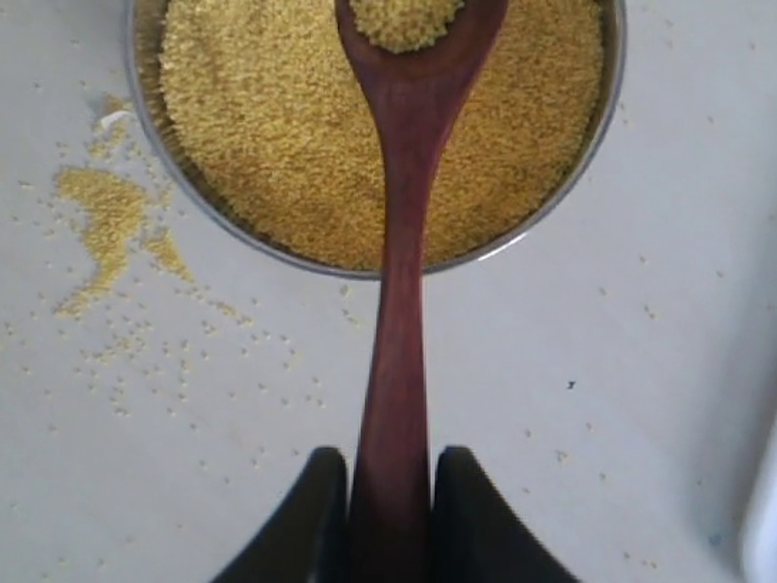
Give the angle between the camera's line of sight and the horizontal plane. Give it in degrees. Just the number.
88
